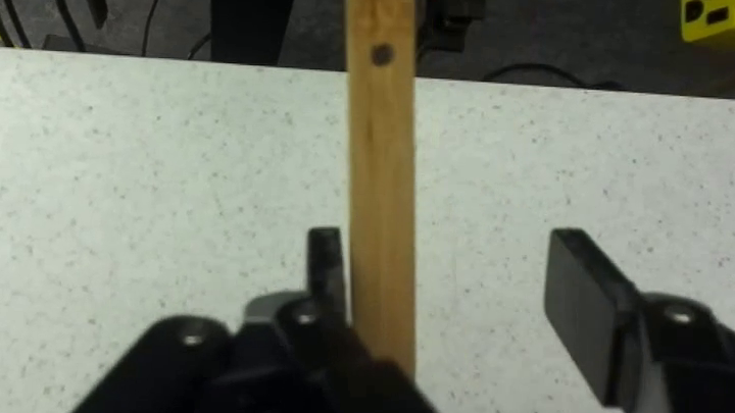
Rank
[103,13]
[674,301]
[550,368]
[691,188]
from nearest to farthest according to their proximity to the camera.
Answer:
[674,301], [550,368], [691,188], [103,13]

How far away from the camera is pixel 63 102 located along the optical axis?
284 millimetres

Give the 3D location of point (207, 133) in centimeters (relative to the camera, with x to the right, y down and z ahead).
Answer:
(-6.4, -2.9, 29.4)

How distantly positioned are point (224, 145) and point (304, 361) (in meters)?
0.197

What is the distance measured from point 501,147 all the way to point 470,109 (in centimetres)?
2.1

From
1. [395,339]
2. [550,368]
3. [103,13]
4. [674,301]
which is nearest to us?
[674,301]

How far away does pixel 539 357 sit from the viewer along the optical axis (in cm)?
31.0

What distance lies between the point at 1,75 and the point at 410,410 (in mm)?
249

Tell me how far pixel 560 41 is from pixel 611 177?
103.7 centimetres

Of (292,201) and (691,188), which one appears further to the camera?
(691,188)

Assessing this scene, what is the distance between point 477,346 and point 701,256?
0.349ft

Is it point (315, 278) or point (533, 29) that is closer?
point (315, 278)

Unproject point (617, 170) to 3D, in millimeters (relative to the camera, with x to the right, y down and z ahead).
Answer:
(105, -16, 329)

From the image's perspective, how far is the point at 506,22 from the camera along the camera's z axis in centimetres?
128.5

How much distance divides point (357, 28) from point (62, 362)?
0.194 metres

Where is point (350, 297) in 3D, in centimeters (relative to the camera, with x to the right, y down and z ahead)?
(-0.4, 2.0, 16.3)

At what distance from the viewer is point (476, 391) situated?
0.993 feet

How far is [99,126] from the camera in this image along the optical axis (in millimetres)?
285

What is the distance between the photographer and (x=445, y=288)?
0.306 metres

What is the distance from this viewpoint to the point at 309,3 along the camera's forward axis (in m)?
1.170

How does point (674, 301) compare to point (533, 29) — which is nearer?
point (674, 301)

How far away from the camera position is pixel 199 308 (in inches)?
11.17

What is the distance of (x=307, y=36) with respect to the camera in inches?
45.60
